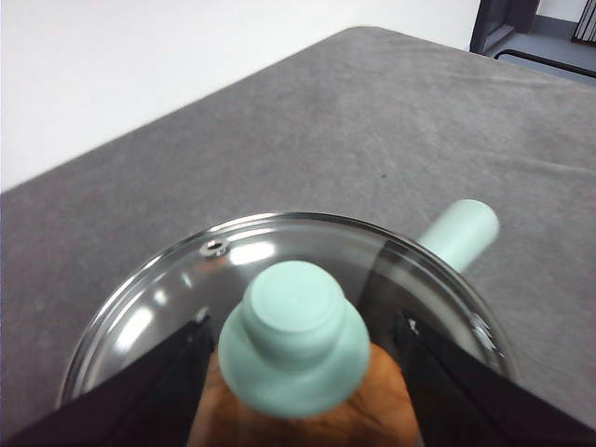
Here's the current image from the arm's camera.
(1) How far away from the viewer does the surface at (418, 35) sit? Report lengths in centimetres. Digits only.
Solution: 99.9
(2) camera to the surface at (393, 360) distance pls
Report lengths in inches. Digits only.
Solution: 6.9
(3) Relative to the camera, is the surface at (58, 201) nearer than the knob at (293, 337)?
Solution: Nope.
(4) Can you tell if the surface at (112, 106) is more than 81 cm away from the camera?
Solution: Nope.
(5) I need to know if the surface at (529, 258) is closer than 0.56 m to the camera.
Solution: Yep.
